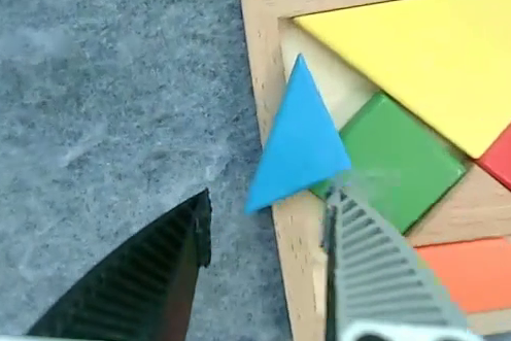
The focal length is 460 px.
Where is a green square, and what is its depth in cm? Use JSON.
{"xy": [396, 162], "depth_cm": 13.7}
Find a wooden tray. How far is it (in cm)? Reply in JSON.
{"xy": [262, 45], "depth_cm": 13.2}
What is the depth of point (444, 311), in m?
0.081
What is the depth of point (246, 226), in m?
0.153
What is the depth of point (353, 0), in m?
0.129
